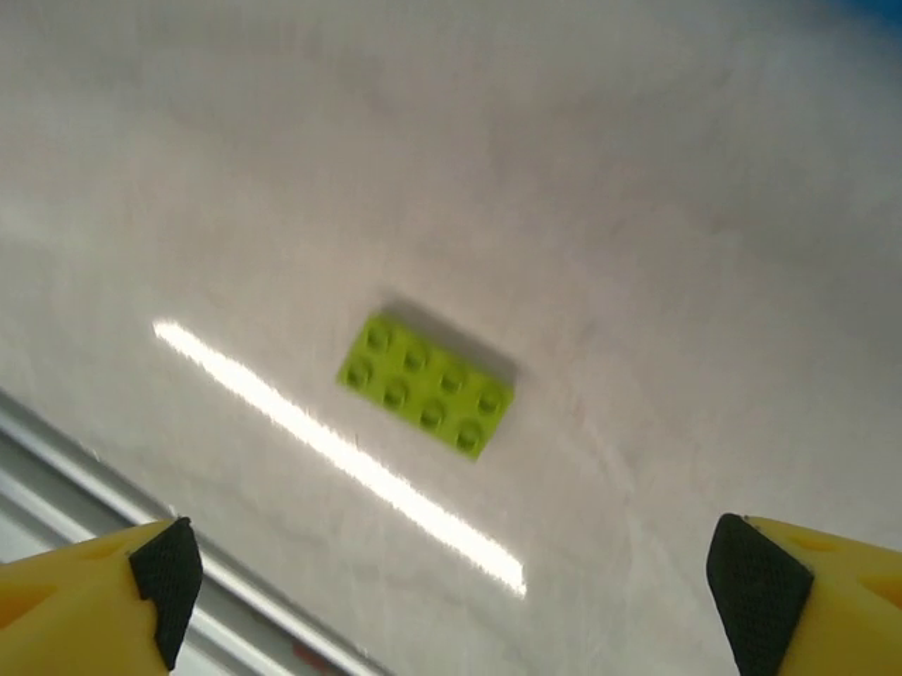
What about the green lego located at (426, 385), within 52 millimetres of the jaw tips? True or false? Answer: false
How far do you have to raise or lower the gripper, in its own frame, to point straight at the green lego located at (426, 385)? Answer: down 36 millimetres
